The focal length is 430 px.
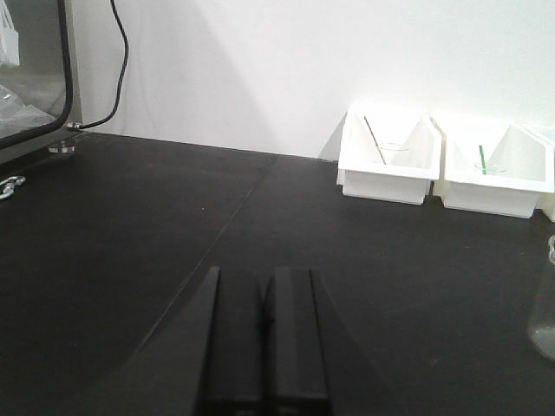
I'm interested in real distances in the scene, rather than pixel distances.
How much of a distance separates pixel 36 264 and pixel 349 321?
334mm

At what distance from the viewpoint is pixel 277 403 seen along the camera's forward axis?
69 mm

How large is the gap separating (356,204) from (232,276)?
0.59 meters

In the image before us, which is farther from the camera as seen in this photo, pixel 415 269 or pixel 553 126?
pixel 553 126

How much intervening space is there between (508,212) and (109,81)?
0.82 m

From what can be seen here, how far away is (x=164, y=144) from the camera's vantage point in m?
0.94

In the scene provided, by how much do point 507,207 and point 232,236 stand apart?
437mm

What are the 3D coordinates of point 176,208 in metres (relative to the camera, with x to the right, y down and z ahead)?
(-0.134, 0.029, 0.626)

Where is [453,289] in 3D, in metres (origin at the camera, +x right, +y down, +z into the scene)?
(0.202, 0.110, 0.467)

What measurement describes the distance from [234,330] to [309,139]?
2.746ft

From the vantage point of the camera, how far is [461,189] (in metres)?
0.67

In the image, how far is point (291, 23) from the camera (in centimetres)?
84.0

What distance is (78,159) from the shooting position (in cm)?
81.4

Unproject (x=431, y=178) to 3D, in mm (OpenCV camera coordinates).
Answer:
(250, -16, 655)

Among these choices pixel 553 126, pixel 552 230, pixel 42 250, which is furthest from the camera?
pixel 553 126

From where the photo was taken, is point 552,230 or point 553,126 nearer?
point 552,230

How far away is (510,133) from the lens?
807 millimetres

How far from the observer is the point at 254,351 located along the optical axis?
0.269 ft

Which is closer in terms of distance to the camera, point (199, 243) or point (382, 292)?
point (382, 292)

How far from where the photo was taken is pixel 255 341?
0.09 meters

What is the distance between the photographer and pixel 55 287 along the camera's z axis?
0.43 m

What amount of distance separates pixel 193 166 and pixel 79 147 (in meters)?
0.26

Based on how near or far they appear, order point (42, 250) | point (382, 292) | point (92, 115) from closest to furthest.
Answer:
point (382, 292)
point (42, 250)
point (92, 115)
